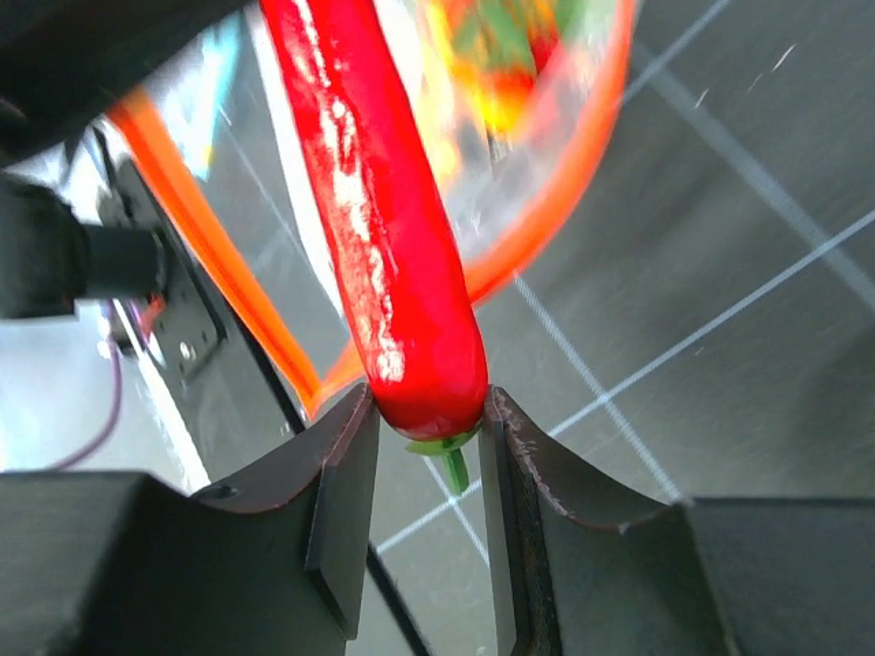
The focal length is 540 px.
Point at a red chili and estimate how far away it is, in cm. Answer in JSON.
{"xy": [417, 338], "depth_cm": 12.8}
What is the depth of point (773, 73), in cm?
20.9
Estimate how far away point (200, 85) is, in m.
0.40
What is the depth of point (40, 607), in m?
0.03
